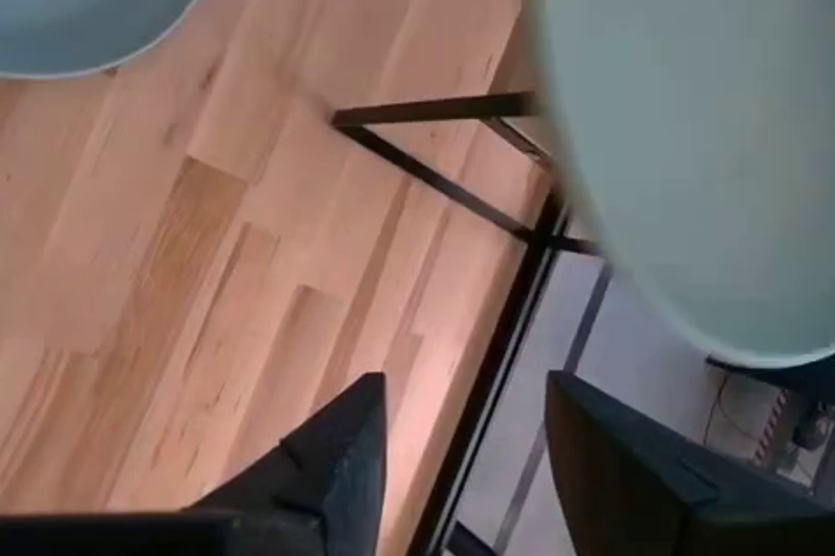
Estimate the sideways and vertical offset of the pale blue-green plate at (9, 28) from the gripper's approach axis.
Left 19 cm / up 8 cm.
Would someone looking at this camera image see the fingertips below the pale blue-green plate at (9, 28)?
Yes.
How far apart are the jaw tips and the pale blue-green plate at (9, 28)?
27 cm.
